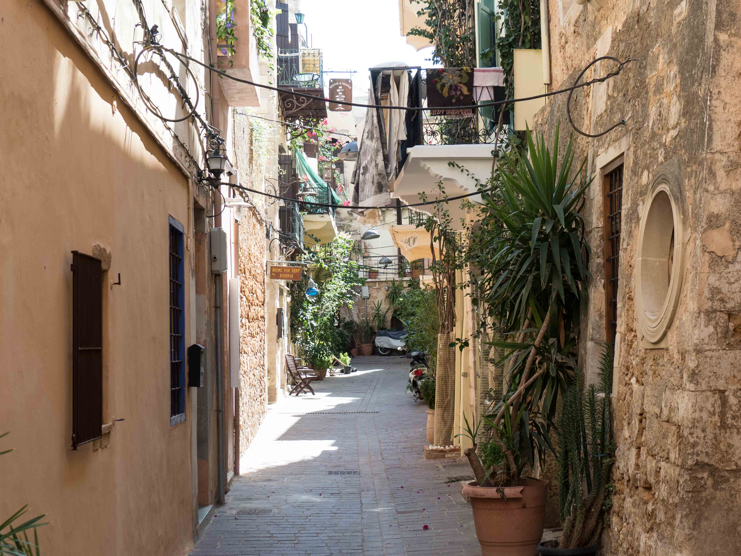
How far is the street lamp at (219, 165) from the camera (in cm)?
873.4
